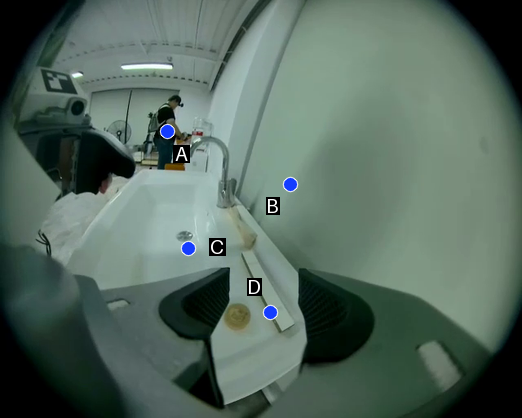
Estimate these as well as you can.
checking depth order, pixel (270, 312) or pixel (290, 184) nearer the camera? Pixel (270, 312).
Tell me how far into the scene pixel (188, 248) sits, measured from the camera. 41.7 centimetres.
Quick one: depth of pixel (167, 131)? 165.7 centimetres.
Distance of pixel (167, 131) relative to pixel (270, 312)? 270.6 centimetres.
